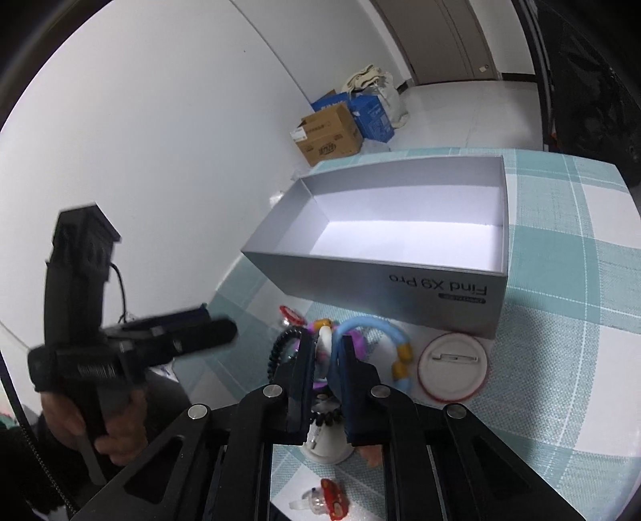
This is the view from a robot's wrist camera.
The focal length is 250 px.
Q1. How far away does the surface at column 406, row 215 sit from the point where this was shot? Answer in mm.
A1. 197 mm

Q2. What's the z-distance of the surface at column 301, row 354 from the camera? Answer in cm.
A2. 9.7 cm

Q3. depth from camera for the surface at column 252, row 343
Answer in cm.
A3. 20.7 cm

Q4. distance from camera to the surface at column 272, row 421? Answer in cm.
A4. 6.6 cm

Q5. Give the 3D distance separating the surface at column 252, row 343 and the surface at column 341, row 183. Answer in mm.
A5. 160 mm

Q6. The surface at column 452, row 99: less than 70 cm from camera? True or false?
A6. False

